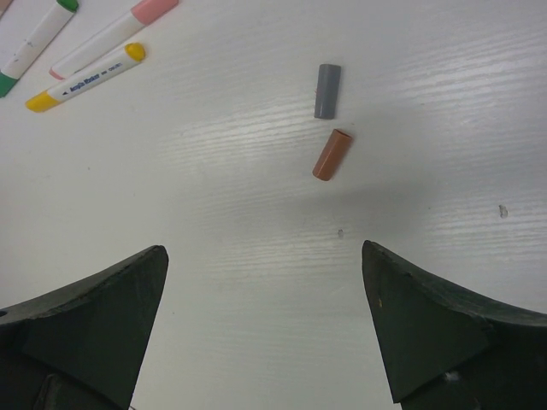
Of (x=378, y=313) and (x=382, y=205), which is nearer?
(x=378, y=313)

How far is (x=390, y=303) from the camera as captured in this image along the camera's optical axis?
0.11 m

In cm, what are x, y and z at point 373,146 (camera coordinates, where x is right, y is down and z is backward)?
(5.8, -3.6, -19.9)

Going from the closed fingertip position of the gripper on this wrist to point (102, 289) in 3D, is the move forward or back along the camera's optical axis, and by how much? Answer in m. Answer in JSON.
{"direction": "back", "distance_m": 0.054}

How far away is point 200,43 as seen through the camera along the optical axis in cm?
22.0

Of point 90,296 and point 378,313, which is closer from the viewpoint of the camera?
point 90,296

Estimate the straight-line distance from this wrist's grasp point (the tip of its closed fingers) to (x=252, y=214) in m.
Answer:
0.09

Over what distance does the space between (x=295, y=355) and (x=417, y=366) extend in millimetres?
178

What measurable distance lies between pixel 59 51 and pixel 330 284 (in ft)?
0.89

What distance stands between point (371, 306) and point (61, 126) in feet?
0.92

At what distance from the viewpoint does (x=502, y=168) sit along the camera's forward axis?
179 mm

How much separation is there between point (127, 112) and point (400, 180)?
20.0 centimetres

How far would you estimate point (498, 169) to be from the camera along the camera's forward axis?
180mm

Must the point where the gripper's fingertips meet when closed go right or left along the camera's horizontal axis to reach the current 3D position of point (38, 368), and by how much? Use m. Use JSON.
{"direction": "left", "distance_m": 0.044}

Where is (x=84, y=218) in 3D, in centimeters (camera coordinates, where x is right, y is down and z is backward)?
(-16.9, 1.0, -29.6)

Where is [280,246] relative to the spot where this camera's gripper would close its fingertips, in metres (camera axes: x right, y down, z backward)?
(0.009, 0.008, -0.087)

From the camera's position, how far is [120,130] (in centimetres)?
25.9

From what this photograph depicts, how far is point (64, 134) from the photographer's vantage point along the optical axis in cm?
27.9

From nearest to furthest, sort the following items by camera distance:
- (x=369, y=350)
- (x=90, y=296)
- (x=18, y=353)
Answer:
(x=18, y=353)
(x=90, y=296)
(x=369, y=350)

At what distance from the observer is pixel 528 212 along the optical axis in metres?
0.18

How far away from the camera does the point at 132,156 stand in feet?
0.86

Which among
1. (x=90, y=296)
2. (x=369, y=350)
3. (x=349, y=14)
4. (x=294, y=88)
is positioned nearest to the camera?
(x=90, y=296)

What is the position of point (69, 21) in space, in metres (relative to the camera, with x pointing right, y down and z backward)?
(-0.154, -0.139, -0.250)

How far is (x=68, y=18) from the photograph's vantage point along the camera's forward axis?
0.812 feet

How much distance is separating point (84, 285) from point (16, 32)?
0.927 feet

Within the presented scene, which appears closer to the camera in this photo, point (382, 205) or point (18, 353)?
point (18, 353)

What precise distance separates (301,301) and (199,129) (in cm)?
14.1
